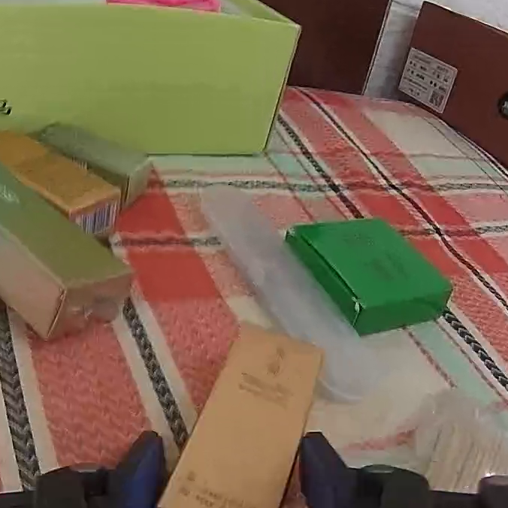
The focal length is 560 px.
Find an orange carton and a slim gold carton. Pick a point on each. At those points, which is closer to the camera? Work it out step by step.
Orange carton: at (61, 177), depth ≈ 23.2 cm
Slim gold carton: at (249, 440), depth ≈ 14.2 cm
Comparison: 14.2 < 23.2
Closer to the camera: slim gold carton
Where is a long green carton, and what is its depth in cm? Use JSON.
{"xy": [16, 230], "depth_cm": 18.7}
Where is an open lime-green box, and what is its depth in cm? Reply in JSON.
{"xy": [91, 57], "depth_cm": 25.6}
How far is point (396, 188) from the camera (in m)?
0.361
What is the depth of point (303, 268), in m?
0.252
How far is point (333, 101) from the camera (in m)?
0.455
